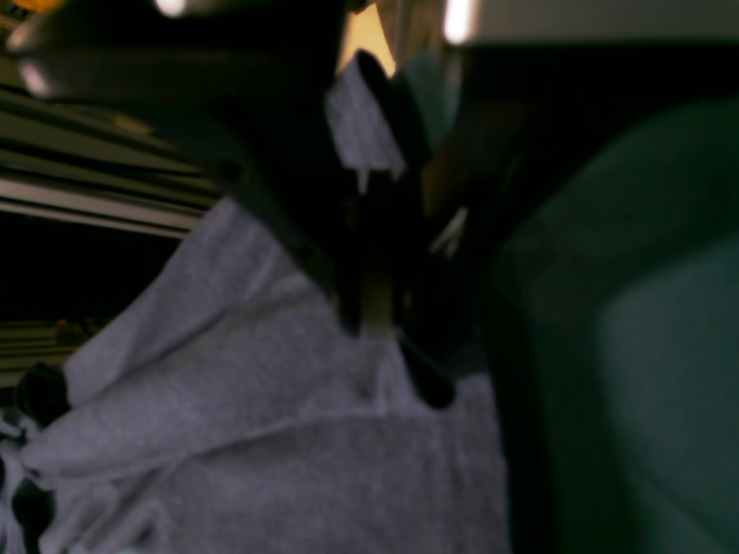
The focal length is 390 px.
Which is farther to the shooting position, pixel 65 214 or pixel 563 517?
pixel 65 214

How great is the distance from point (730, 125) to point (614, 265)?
0.131 feet

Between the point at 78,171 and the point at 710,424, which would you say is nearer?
the point at 710,424

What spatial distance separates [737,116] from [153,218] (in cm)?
37.5

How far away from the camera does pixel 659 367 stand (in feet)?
0.32

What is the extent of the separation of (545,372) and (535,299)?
2.2 centimetres

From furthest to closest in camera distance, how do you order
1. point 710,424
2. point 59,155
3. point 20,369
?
point 20,369, point 59,155, point 710,424

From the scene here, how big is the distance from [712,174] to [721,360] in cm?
4.4

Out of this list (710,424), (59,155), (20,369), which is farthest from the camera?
(20,369)

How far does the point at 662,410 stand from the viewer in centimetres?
9.8

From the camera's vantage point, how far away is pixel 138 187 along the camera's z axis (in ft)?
1.10

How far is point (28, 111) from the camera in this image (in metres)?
0.29

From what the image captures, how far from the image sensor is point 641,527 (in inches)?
3.90

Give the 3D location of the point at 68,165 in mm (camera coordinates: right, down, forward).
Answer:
(-212, -79, 303)

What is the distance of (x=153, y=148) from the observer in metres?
0.35

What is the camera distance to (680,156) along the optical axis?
0.10 metres

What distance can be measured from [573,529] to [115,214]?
36.7cm

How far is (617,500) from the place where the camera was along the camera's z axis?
10.3cm

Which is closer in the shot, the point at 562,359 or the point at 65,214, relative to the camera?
the point at 562,359

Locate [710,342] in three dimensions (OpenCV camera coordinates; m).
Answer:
(0.080, 0.015, 0.092)

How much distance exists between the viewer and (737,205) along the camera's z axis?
90mm

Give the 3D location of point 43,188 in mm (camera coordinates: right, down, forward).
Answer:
(-227, -62, 300)

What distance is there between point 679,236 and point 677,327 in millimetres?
22
